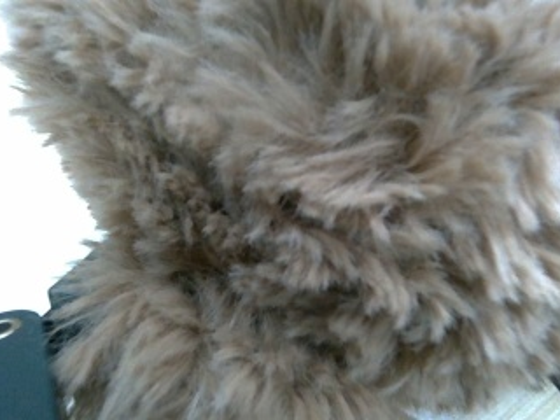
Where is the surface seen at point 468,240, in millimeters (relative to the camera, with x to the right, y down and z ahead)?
(25, 4, 49)

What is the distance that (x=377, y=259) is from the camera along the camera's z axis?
0.164 feet

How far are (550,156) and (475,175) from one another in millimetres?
10

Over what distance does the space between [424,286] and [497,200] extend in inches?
0.58

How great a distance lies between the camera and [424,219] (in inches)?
1.94

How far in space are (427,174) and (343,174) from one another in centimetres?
1.1

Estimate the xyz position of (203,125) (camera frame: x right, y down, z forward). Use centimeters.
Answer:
(-1.0, -1.1, 5.2)

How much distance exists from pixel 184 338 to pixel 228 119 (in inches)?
1.25

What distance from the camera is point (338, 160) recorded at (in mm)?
49

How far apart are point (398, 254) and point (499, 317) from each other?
0.017 metres

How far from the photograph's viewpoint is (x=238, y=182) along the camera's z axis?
0.169ft

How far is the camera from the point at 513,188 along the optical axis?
4.8cm

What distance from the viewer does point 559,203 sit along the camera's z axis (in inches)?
1.88

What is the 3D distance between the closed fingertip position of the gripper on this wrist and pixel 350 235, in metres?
0.063

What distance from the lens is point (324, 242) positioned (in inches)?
1.98

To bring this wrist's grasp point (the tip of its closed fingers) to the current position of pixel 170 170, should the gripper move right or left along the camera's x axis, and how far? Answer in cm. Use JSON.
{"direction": "left", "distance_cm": 2.9}

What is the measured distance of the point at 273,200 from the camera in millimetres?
50

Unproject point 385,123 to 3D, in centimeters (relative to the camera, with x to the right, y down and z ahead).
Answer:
(1.4, -1.1, 4.9)

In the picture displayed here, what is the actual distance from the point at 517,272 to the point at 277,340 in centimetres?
3.4

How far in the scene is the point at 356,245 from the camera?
5.0 centimetres

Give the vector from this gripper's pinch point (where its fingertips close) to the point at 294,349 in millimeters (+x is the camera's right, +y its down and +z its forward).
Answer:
(-12, 13, -58)
